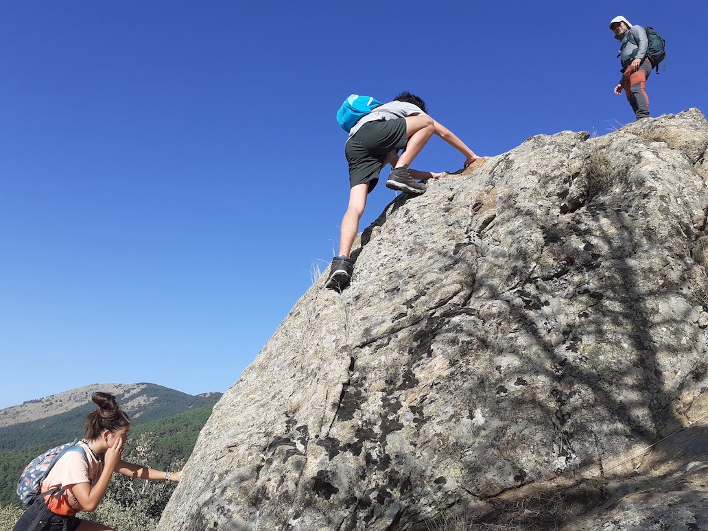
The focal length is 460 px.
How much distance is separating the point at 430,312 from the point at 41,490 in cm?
362

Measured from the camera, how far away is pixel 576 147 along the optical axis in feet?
18.9

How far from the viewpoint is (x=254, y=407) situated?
16.6 ft

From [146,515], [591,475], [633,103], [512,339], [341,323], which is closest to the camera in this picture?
[591,475]

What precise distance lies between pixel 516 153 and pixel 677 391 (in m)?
3.30

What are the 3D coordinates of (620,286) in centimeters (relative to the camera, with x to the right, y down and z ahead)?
(234, 18, 406)

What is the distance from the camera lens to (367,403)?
404 cm

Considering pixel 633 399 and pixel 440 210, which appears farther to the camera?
pixel 440 210

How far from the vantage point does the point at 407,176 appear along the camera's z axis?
6281 millimetres

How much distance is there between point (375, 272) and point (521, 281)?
1680mm

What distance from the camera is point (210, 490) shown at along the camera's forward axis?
3.89 meters

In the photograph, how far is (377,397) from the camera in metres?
4.06

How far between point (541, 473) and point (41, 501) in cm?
389

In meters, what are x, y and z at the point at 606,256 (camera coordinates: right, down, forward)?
(2.35, -0.08, 4.32)

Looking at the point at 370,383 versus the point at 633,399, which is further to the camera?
the point at 370,383

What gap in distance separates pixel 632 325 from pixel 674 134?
317 centimetres

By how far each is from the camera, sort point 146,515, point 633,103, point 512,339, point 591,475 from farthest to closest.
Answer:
point 146,515 → point 633,103 → point 512,339 → point 591,475

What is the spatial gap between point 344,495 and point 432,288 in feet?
7.08

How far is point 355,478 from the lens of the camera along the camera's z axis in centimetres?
352

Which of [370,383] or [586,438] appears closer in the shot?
[586,438]

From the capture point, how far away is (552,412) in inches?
139

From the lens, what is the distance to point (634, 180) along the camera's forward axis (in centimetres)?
480

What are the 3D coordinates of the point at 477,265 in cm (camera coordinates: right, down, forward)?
(128, 0, 481)
